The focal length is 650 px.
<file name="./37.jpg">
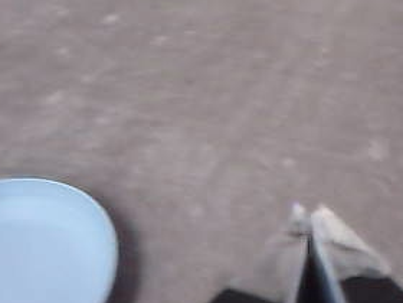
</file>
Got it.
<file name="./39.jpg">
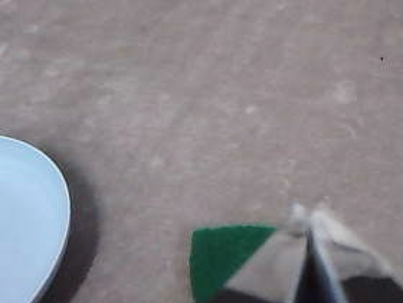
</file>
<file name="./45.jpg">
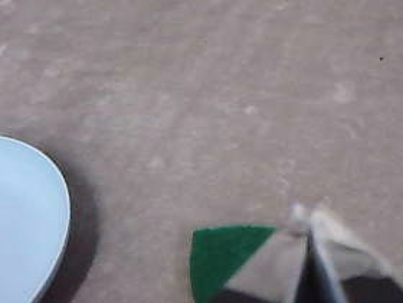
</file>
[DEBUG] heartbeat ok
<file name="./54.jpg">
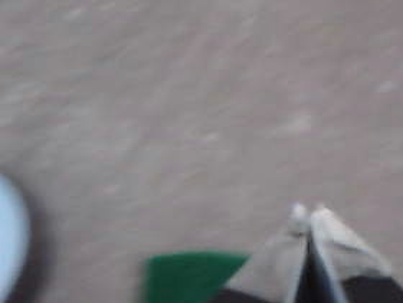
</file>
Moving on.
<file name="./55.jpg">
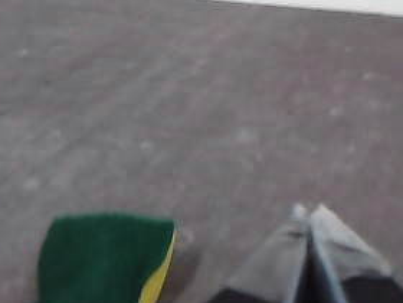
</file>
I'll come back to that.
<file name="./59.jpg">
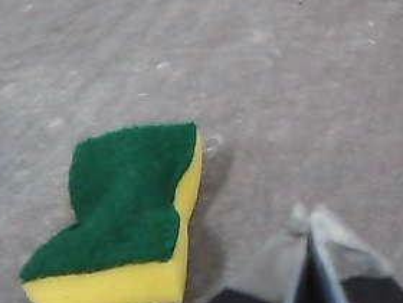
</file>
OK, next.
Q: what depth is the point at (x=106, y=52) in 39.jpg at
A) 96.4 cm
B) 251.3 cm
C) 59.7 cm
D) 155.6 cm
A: C)
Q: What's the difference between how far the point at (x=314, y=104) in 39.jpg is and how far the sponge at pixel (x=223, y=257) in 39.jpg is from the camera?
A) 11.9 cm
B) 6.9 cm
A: A)
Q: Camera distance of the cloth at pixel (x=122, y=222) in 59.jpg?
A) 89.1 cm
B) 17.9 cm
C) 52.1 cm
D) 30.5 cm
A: D)
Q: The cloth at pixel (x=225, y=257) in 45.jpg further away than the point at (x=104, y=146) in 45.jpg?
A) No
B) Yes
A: A)
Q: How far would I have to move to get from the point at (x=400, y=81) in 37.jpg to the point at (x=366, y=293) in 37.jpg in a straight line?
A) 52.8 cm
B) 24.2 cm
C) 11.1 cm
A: A)
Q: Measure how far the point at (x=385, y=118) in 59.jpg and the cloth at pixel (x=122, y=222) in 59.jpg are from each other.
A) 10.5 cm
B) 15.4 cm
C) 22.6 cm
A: B)
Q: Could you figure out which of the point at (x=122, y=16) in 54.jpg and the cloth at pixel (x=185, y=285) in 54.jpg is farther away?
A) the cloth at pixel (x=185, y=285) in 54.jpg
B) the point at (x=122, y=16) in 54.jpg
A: B)
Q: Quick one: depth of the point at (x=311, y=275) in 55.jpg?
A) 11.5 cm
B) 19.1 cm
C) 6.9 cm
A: A)
